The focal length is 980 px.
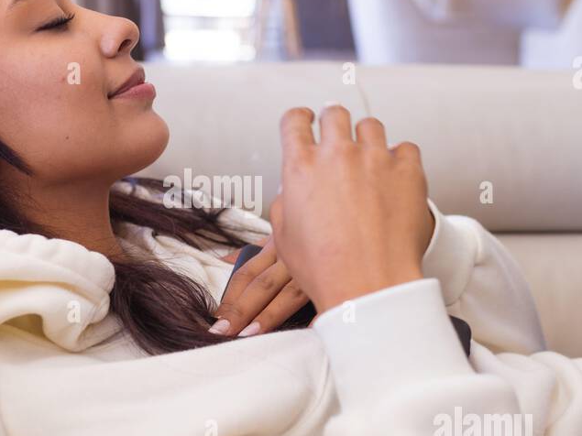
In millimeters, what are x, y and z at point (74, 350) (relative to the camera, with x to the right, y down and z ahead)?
(-171, 105, 762)

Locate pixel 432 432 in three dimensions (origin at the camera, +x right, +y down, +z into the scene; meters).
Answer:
(0.09, 0.14, 0.63)

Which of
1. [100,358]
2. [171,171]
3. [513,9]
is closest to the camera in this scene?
[100,358]

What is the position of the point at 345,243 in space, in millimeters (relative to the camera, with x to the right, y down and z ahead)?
(39, 18, 702)

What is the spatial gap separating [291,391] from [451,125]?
2.84 ft

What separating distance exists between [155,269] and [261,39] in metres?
7.56

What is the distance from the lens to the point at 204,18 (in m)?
9.03

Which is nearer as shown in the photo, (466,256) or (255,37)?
(466,256)

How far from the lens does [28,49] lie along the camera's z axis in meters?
0.88

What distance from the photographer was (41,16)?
0.90 metres

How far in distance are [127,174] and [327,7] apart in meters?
6.45

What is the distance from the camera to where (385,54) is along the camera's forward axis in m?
4.17

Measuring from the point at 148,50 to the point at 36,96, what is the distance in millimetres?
5916

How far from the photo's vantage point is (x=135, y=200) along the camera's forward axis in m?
1.13

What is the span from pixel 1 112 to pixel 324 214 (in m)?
0.35

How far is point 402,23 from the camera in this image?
4.16m

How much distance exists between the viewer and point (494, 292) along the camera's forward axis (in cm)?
104

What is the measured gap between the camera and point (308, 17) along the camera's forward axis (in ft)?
23.6

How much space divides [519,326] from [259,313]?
1.07ft

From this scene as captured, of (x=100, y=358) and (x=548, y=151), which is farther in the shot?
(x=548, y=151)

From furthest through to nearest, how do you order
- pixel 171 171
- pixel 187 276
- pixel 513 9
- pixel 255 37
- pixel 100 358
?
pixel 255 37, pixel 513 9, pixel 171 171, pixel 187 276, pixel 100 358

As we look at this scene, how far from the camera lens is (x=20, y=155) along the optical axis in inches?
35.2
